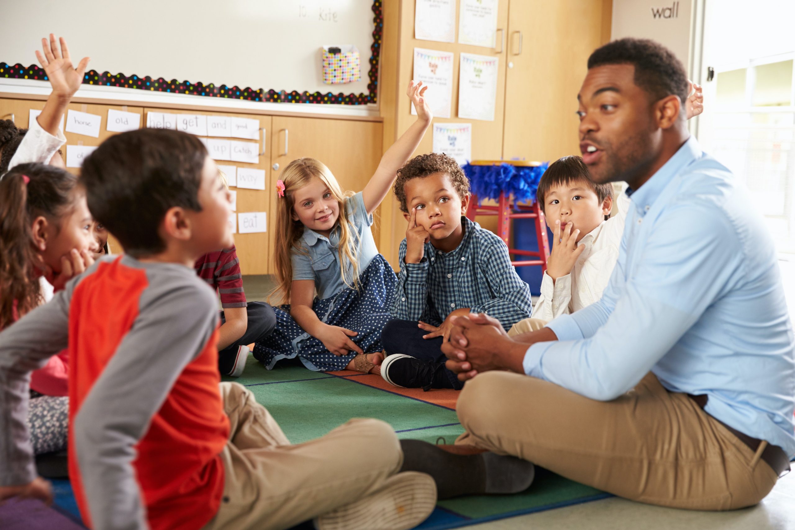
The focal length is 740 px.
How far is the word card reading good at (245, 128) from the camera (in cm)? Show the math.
Endpoints: (230, 128), (259, 128)
Physical size ~ 15.6 cm
Apparent size = 259 - 230 = 29 px
Depth = focal length * physical size / apparent size = 740 * 15.6 / 29 = 398.1 cm
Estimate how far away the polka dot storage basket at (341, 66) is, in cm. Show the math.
Endpoints: (322, 64), (359, 64)
Physical size ~ 21.8 cm
Apparent size = 359 - 322 = 37 px
Depth = focal length * physical size / apparent size = 740 * 21.8 / 37 = 436.0 cm
